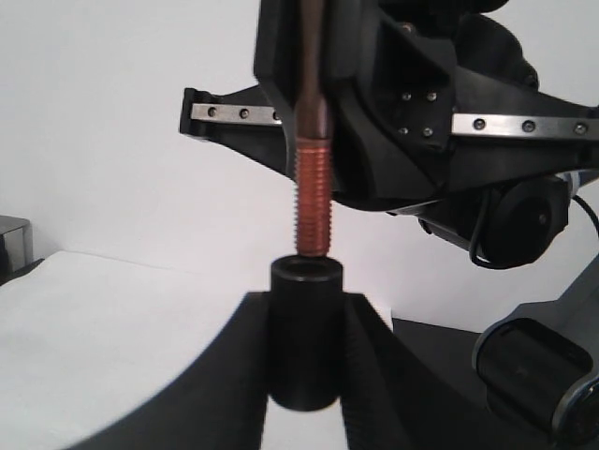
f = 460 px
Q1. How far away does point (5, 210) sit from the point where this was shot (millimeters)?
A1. 743 millimeters

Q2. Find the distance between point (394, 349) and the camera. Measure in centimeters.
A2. 8.8 centimeters

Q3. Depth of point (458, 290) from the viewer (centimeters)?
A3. 70.1 centimeters

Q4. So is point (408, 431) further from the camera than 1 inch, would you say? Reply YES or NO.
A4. YES

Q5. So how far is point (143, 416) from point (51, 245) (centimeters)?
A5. 78.4 centimeters

